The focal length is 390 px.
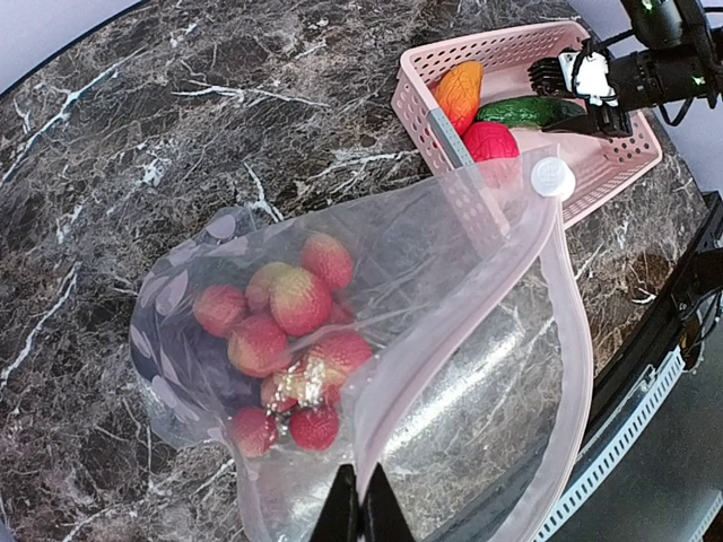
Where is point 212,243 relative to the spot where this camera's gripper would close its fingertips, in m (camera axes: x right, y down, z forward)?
(-0.130, -0.081, 0.247)

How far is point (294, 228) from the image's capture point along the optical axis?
35.3 cm

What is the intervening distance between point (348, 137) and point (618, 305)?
1.256ft

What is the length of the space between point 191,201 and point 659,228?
1.998 ft

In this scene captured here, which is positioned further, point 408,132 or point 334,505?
point 408,132

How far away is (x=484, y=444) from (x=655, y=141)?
41.5 cm

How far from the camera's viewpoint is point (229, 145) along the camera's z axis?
0.357 meters

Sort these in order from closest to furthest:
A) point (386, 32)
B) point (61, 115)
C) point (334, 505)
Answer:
point (334, 505), point (61, 115), point (386, 32)

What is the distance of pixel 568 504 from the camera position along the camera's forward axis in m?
0.355

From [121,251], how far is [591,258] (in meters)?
0.515

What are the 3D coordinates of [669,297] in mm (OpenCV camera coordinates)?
(455, 36, 426)

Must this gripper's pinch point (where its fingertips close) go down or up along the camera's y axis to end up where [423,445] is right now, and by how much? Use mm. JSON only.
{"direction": "down", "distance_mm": 111}

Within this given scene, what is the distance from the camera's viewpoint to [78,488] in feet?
0.919

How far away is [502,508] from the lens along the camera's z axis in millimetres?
341

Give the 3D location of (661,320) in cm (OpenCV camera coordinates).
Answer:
(43.0, 6.6, 41.8)

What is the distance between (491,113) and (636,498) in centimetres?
54.0

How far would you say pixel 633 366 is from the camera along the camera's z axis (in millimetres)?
398

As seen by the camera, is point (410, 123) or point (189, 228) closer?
point (189, 228)

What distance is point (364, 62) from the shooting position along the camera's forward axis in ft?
1.299

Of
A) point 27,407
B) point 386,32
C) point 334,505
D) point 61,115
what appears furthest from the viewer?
point 386,32

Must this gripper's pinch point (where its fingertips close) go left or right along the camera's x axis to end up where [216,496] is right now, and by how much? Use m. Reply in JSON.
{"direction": "left", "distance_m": 0.129}

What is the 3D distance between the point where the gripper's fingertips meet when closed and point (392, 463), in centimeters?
27.5

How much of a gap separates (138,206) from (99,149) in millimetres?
86

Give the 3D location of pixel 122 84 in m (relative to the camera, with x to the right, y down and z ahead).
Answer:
(-0.257, -0.211, 0.347)

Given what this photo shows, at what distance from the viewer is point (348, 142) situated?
0.377 metres

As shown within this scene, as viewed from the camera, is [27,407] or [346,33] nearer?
[27,407]

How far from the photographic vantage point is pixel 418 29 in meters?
0.418
